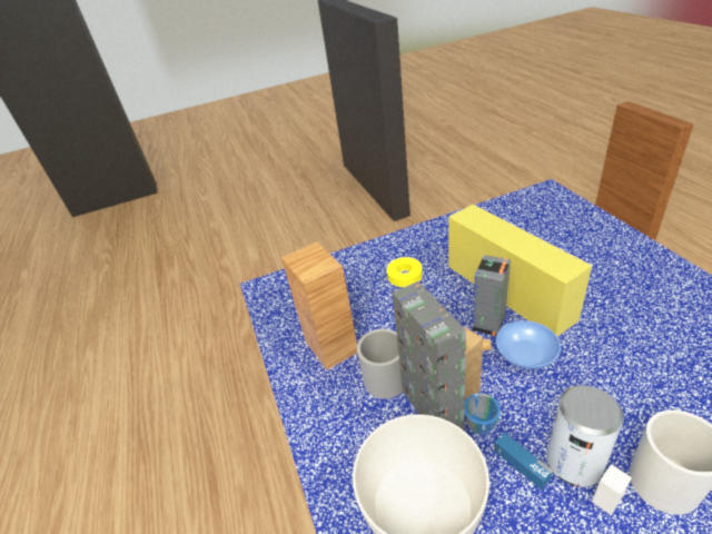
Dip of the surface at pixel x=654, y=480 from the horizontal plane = 89°
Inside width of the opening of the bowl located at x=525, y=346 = 9cm
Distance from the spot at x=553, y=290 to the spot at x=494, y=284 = 9cm
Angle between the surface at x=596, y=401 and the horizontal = 0°
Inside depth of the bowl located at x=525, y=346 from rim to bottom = 2cm
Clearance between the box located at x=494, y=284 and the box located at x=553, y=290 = 2cm
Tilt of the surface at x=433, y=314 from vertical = 90°
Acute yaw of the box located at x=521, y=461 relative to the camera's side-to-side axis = 51°
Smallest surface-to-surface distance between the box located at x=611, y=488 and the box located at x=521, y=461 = 5cm
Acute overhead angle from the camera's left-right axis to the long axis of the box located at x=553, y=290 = 56°
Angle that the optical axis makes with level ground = 38°
